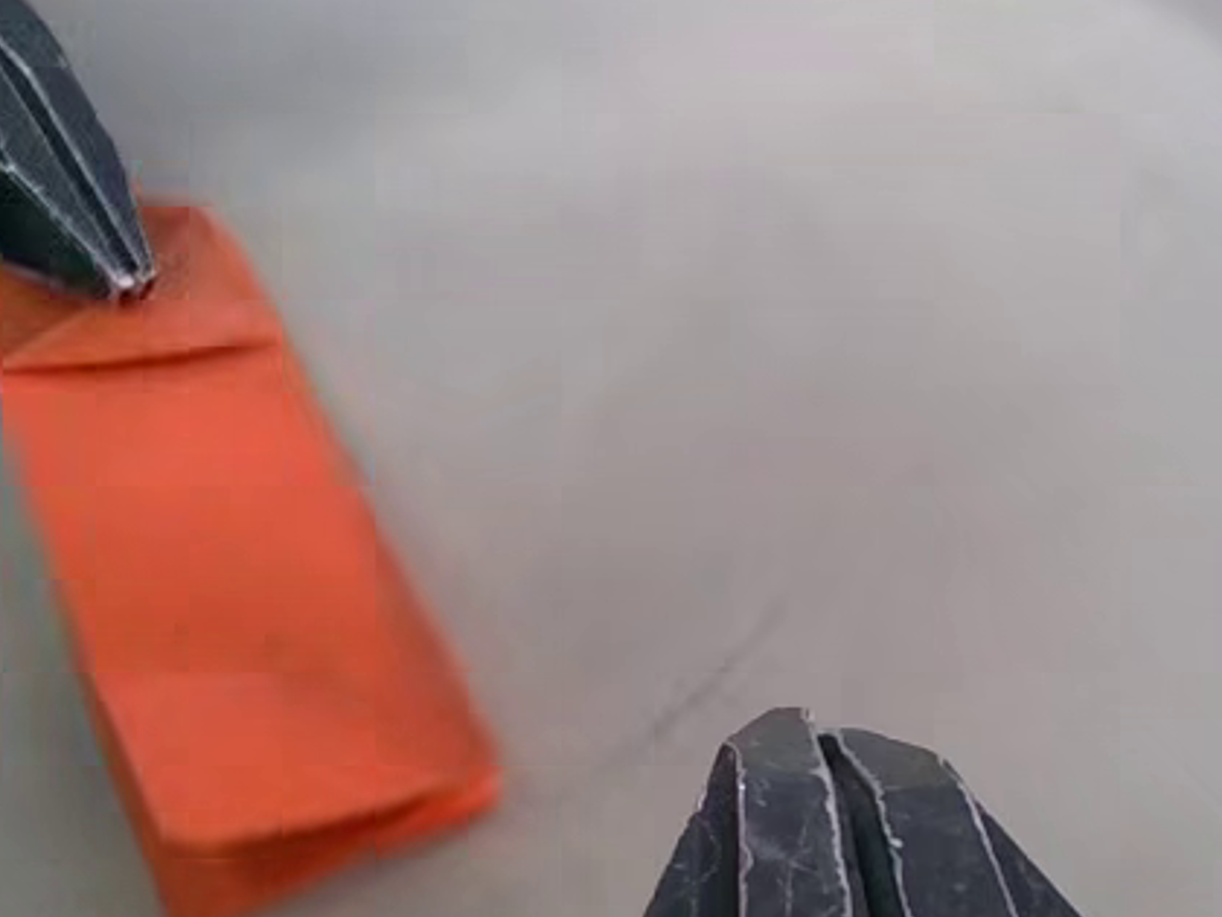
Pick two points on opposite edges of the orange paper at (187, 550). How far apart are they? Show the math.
True span ≈ 3.6 cm
Opposite edges: (63, 598), (357, 486)
Span in pixels = √((357 − 63)² + (598 − 486)²) = 315 px
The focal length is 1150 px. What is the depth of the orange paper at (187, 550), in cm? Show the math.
Distance = focal length × true span / span in pixels = 1150 × 3.6 / 315 = 13.1 cm
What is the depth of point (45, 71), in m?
0.151
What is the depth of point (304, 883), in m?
0.118
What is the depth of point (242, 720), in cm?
12.3
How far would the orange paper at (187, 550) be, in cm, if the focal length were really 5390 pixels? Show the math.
Distance = focal length × true span / span in pixels = 5390 × 3.6 / 315 = 61.6 cm
